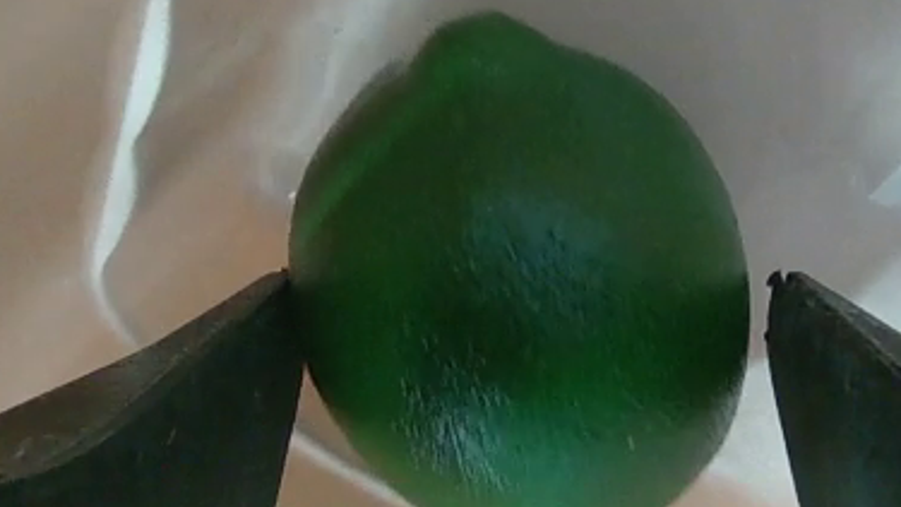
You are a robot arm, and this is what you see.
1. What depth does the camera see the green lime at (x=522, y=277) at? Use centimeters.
12.4 cm
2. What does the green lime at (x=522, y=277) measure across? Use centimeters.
7.5 cm
